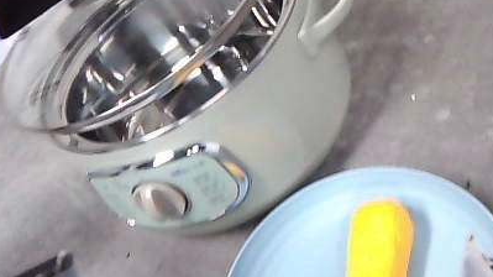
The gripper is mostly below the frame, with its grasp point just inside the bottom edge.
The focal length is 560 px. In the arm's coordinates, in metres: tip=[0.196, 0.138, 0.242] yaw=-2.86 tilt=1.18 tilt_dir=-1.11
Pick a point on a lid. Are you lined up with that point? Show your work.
Lid: pixel (135, 14)
Where the gripper would land if lowered straight down: below the image
Offset right in the image ≈ -0.181 m
Offset up in the image ≈ 0.380 m
Image right, in the arm's axes = (cos(yaw), sin(yaw)) = (cos(-2.86), sin(-2.86)) = (-0.961, -0.278)
Image up, in the arm's axes = (-sin(yaw), cos(yaw)) = (0.278, -0.961)
Move = offset right · image right + offset up · image up = -0.181 · (-0.961, -0.278) + 0.380 · (0.278, -0.961) = (0.280, -0.315) m
Target = tip + move = (0.196, 0.138) + (0.280, -0.315) = (0.476, -0.177) m
Length of the move = √(0.280² + (-0.315)²) = 0.421 m
Lined up (within 0.02 m)? 0.421 ≥ 0.02, so no
